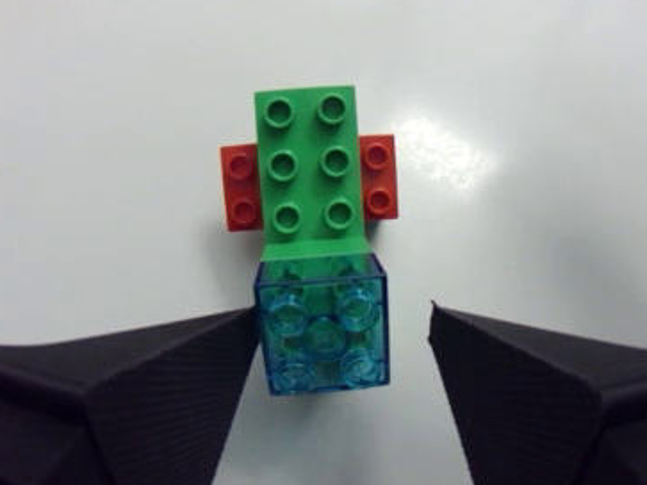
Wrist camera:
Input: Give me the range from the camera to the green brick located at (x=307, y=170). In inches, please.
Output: Estimated at 4.6 in.
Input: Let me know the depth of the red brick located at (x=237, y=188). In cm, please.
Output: 13.5 cm from the camera.
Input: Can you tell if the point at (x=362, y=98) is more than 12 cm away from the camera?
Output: Yes.
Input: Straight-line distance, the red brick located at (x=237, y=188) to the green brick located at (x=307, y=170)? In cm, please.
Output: About 3.1 cm.
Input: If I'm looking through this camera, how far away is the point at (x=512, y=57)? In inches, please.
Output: I'd estimate 7.9 in.
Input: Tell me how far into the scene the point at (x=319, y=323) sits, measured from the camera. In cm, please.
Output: About 9.8 cm.
